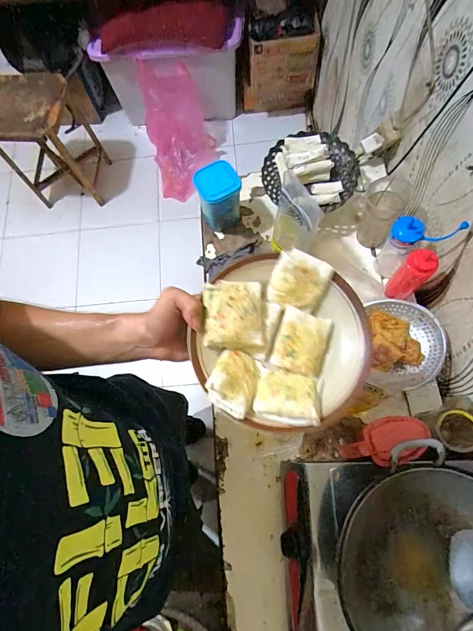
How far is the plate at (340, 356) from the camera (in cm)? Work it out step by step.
Edges: (187, 342), (371, 342)
Physical size ≈ 21.3 cm
Apparent size = 371 − 187 = 184 px
Focal length ≈ 340 px
Distance = focal length × physical size / apparent size = 340 × 21.3 / 184 = 39.4 cm
